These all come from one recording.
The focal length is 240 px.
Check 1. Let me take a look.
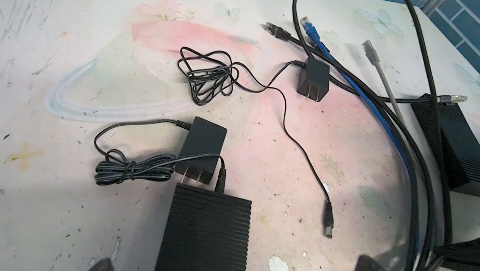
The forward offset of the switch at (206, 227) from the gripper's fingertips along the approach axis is 7.5 cm.
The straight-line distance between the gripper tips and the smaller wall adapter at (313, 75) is 28.2 cm.
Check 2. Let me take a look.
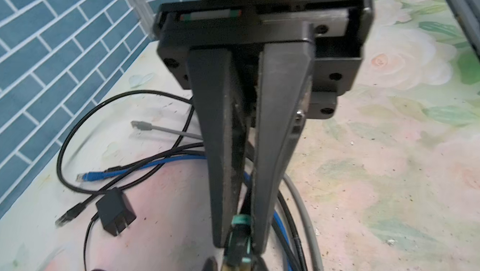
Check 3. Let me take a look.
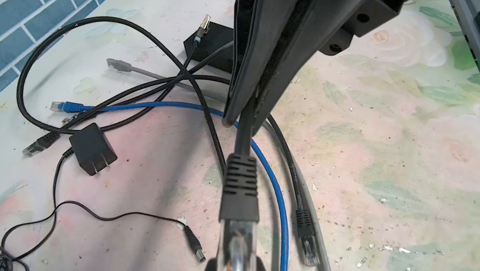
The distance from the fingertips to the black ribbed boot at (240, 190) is 3.4 cm.
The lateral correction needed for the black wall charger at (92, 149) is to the left.
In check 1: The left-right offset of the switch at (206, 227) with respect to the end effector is 1.8 cm to the left.
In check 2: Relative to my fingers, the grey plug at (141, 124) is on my left.
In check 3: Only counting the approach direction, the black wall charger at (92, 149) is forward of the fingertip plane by 18.1 cm.
